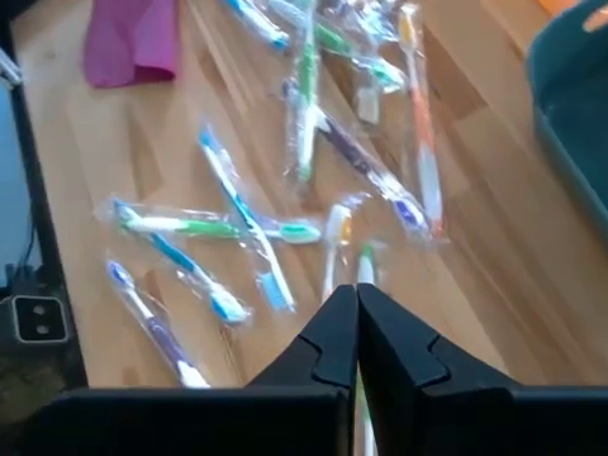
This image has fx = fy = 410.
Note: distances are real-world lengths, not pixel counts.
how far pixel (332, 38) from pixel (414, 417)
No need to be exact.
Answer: Estimated: 336 mm.
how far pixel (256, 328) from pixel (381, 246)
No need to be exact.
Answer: Estimated: 113 mm.
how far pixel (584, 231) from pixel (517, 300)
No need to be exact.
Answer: Estimated: 62 mm.
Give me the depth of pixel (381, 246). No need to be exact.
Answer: I'd estimate 294 mm.
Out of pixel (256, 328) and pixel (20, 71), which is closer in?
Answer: That's pixel (256, 328).
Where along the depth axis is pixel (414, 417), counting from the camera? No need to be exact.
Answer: It's roughly 59 mm from the lens.
